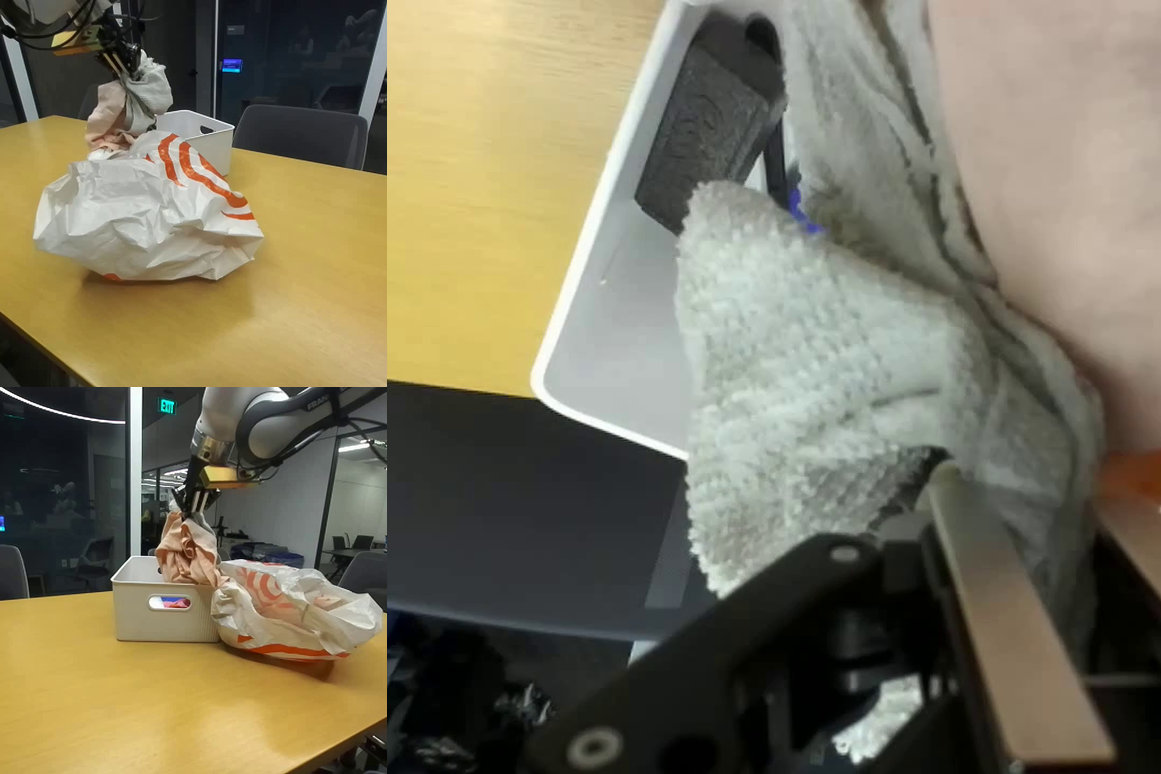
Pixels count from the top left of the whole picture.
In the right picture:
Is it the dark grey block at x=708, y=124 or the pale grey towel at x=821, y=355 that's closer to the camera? Comparing the dark grey block at x=708, y=124 and the pale grey towel at x=821, y=355, the smaller distance from the camera belongs to the pale grey towel.
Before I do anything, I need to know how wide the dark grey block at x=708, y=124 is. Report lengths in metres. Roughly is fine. The width of the dark grey block at x=708, y=124 is 0.05 m.
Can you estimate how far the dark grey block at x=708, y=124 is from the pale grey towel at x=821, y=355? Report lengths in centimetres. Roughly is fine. The distance from the pale grey towel at x=821, y=355 to the dark grey block at x=708, y=124 is 31 cm.
